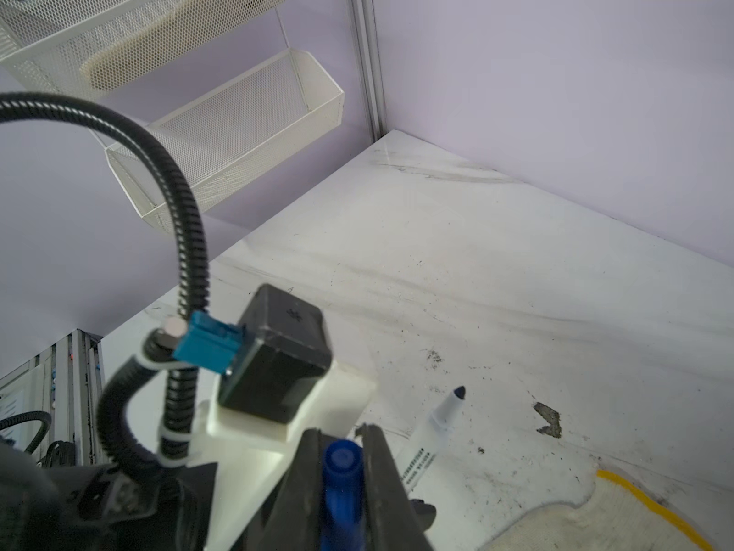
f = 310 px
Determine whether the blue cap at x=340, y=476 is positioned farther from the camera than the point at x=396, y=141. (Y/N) N
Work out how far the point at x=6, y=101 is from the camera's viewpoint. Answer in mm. 99 millimetres
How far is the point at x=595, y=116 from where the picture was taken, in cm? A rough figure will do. 40 centimetres
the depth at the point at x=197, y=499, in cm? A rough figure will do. 12 centimetres
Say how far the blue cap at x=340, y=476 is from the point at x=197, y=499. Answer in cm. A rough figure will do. 9 centimetres
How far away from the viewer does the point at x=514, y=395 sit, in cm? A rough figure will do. 35 centimetres
